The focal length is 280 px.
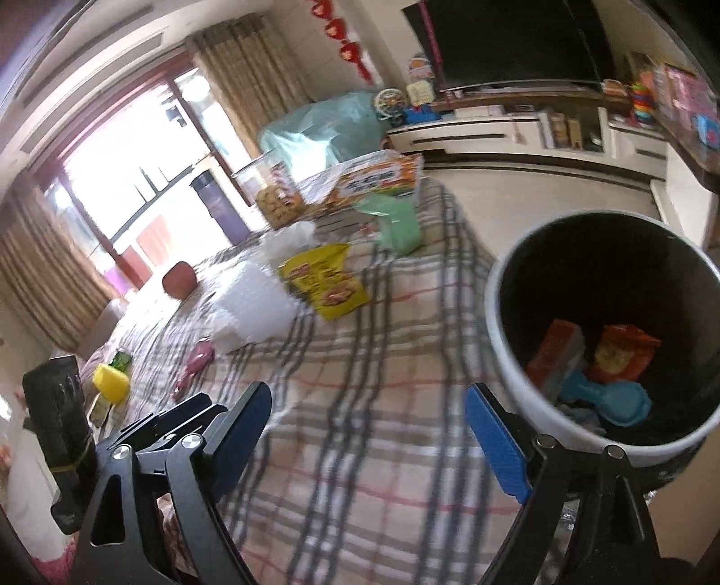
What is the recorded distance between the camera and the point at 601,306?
194 millimetres

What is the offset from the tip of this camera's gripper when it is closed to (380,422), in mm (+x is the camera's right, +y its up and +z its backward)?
(8, -32, -29)

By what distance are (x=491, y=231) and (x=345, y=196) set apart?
34.08 inches

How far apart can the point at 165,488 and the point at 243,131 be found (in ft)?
8.505

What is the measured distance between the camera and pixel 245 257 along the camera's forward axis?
48.4 centimetres

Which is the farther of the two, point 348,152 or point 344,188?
point 348,152

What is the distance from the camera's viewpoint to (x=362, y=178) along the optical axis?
423mm

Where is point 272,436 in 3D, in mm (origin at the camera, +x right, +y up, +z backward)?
(-69, -94, -180)

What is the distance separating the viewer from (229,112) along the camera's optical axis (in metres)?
1.710

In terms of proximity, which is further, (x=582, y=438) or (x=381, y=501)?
(x=381, y=501)

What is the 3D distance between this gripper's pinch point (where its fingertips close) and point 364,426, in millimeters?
48

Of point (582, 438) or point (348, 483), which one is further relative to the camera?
point (348, 483)

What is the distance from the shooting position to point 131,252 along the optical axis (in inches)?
88.48

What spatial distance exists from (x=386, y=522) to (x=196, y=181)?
664mm

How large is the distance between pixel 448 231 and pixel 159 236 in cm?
351.0

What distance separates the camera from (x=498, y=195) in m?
1.193

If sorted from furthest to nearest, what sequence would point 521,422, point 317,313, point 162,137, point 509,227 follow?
1. point 162,137
2. point 509,227
3. point 317,313
4. point 521,422

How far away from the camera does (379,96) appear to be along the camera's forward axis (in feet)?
5.144

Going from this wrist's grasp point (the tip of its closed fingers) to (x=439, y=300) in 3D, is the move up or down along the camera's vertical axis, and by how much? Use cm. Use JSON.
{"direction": "up", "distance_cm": 4.3}

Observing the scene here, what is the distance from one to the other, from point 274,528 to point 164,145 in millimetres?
3723

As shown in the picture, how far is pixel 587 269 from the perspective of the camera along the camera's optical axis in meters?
0.184

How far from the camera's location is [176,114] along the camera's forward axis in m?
1.781

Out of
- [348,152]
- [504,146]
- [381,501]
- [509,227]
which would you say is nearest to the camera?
[381,501]

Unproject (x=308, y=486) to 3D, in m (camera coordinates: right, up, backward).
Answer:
(-0.036, -0.113, -0.147)

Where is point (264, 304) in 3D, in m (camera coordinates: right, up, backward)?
(-0.090, 0.004, -0.238)

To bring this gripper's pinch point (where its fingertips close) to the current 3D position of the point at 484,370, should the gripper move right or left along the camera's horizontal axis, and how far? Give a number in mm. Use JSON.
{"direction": "right", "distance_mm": 66}

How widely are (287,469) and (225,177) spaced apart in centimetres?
260.7
